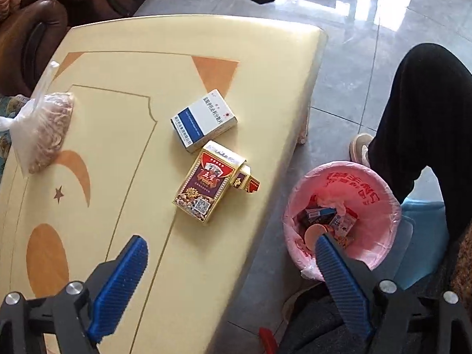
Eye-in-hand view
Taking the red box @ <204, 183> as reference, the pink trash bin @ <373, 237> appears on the right side in the photo.
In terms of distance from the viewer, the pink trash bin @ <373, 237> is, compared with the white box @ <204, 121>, farther.
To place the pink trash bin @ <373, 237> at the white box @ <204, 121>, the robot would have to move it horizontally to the left in the image.
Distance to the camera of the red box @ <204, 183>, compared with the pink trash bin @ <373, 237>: closer.
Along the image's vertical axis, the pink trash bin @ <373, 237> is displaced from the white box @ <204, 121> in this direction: down.
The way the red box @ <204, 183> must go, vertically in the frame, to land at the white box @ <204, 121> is up.
